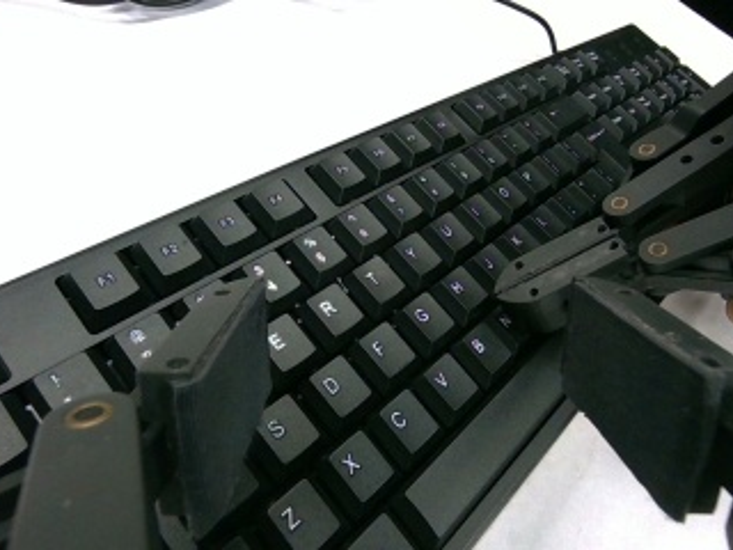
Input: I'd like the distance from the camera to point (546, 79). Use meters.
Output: 0.257 meters
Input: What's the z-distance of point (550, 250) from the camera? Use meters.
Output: 0.164 meters
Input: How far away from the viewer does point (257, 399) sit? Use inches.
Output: 3.7 inches
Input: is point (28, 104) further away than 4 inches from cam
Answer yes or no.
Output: Yes
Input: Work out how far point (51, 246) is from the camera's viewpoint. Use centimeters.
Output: 15.7 centimeters
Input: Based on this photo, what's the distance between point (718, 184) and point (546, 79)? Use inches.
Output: 5.0 inches
